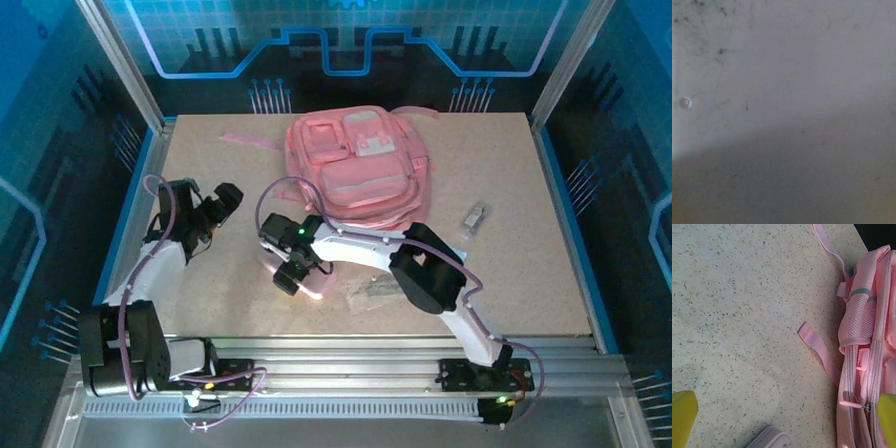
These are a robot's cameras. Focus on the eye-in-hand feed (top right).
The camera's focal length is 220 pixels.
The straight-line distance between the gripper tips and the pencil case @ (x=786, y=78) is 5 cm.
